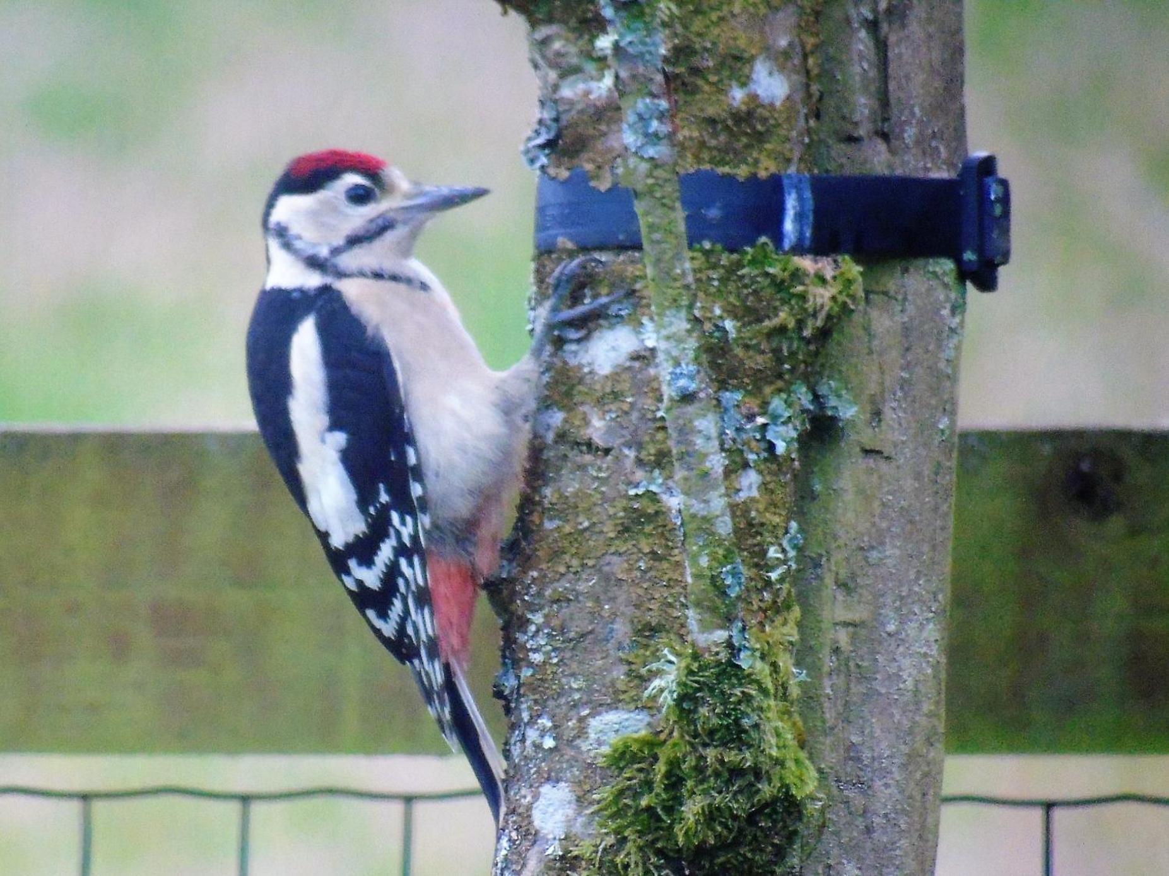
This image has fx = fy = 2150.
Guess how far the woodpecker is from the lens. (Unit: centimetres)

Around 70.9 cm.

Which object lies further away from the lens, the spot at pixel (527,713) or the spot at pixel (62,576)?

The spot at pixel (62,576) is farther.

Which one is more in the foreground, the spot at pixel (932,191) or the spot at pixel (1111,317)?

The spot at pixel (932,191) is nearer the lens.

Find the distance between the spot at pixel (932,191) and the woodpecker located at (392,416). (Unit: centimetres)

About 23.2 cm.

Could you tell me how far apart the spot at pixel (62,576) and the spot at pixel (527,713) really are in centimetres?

About 17.0 cm, straight-line.

